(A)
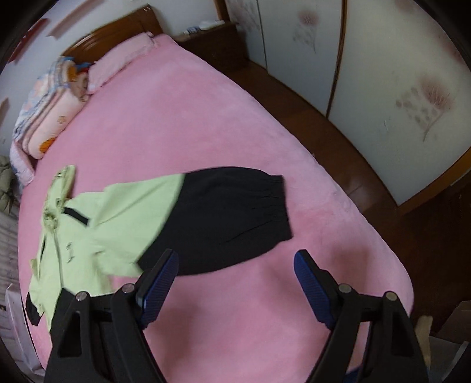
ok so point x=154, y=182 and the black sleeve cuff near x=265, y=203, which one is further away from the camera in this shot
Point x=154, y=182
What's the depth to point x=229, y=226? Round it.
27 centimetres
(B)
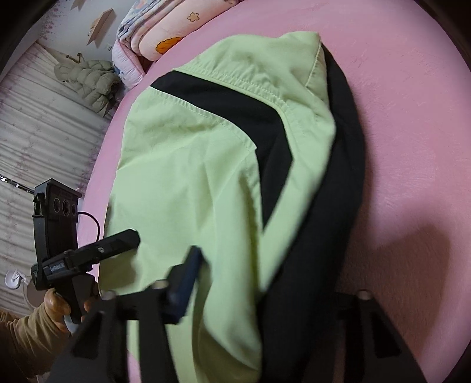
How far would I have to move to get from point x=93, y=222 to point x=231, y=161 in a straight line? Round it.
54 centimetres
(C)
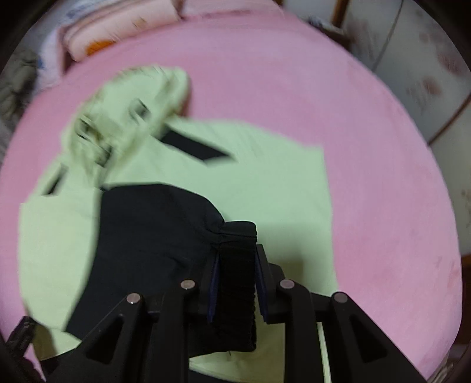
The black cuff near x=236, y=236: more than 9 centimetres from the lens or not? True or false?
True
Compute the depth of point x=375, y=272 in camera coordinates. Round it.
17 centimetres
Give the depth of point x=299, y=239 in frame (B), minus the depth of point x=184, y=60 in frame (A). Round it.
-52 centimetres
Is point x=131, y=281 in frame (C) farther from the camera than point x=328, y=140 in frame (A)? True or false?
False
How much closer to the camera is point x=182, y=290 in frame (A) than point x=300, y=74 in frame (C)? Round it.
7 centimetres
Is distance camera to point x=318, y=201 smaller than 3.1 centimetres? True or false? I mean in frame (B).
False
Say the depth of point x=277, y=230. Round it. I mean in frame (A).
26 centimetres
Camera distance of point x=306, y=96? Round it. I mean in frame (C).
29 centimetres
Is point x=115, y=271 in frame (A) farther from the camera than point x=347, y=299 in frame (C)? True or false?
True
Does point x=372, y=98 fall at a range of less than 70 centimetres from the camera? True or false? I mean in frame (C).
True
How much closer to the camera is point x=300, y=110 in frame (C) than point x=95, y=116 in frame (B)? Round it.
112 centimetres
